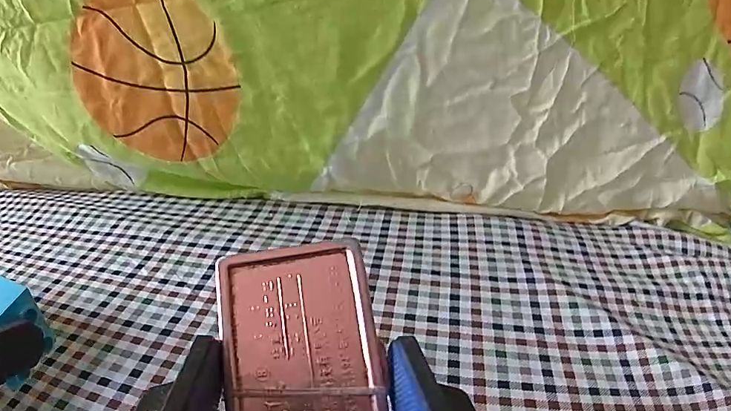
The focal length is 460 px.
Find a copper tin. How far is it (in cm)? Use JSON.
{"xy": [303, 356], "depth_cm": 11.4}
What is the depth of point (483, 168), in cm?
34.5
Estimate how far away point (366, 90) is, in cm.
32.7
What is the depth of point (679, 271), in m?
0.27
